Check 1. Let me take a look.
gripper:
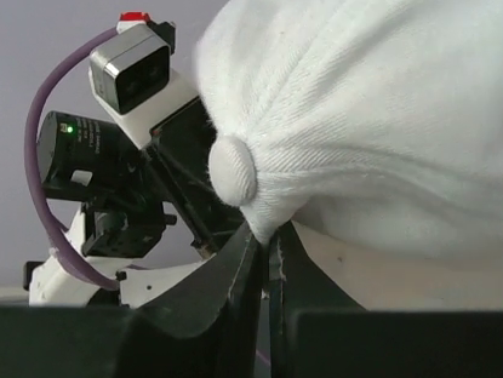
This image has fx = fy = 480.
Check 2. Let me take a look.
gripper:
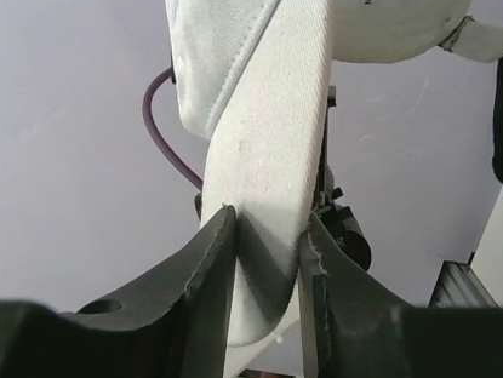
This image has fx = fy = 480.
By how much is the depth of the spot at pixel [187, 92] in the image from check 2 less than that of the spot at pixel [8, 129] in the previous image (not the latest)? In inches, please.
24 inches
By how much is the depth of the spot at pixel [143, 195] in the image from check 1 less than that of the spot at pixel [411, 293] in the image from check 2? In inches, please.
17 inches
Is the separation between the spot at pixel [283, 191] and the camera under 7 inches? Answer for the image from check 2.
yep
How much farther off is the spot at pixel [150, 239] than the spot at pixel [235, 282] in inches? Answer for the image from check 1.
14 inches
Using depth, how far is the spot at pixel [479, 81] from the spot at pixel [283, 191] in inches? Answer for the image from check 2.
26 inches
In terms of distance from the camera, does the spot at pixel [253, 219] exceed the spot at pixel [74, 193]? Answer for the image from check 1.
nope
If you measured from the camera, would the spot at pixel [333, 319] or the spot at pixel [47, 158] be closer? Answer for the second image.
the spot at pixel [333, 319]
